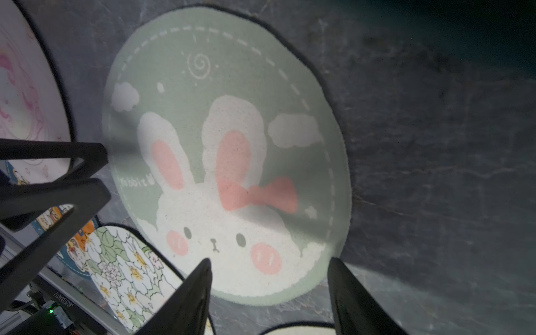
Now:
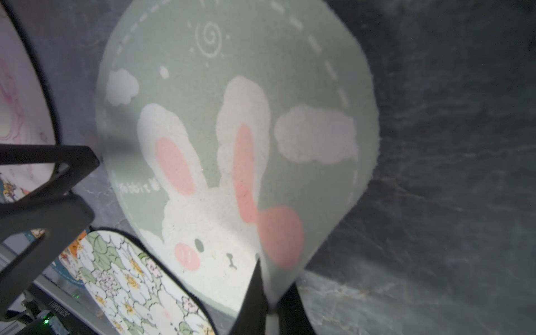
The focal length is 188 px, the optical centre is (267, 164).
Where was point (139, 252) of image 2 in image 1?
[143, 246]
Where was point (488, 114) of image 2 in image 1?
[416, 142]
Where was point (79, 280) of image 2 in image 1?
[86, 271]
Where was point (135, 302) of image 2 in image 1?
[137, 292]
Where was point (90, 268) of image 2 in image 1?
[97, 260]
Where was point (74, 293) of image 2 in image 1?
[79, 285]
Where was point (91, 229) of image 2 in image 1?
[100, 224]
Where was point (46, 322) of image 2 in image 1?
[51, 311]
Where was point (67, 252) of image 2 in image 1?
[75, 246]
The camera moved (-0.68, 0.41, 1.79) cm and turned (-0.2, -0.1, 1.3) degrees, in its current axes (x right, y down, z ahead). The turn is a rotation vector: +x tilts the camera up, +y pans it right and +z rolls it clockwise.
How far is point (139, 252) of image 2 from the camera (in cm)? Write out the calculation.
In image 1: (143, 246)
Lens distortion: small, but non-square pixels can throw off triangulation
Estimated depth ~ 14.6 cm
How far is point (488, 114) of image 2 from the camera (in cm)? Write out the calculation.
In image 1: (416, 142)
Lens distortion: small
Without the rotation = (416, 142) rotated by (0.2, 0.1, -1.3) degrees = (416, 138)
Shift in x = 416 - 488 = -72 px
Pixels from centre = 416 - 267 = 149 px
Depth = (focal length * move right - pixels from centre * move ahead) / shift = (188 * (-0.68) - 149 * 1.79) / (-72) = (-127.84 - 266.71) / (-72) = -394.55 / (-72) = 5.5 cm
